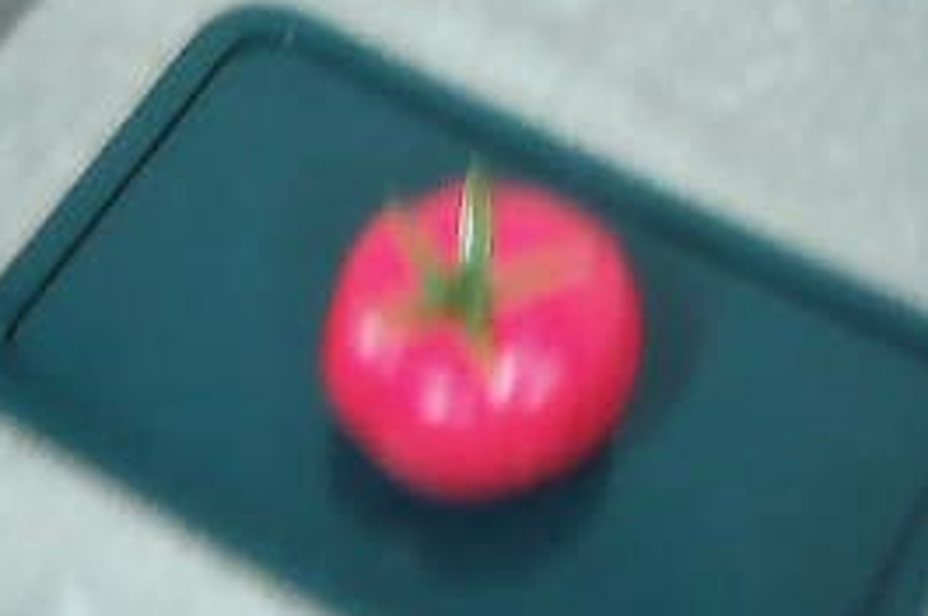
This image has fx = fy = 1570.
between the dark tray near <698, 610> and the tomato near <481, 341>, the smaller one irl is the tomato.
The dark tray near <698, 610> lies, in relation to the tomato near <481, 341>, on the right side of it in the image.
For the dark tray near <698, 610> versus the tomato near <481, 341> in the camera frame, the vertical direction is down.
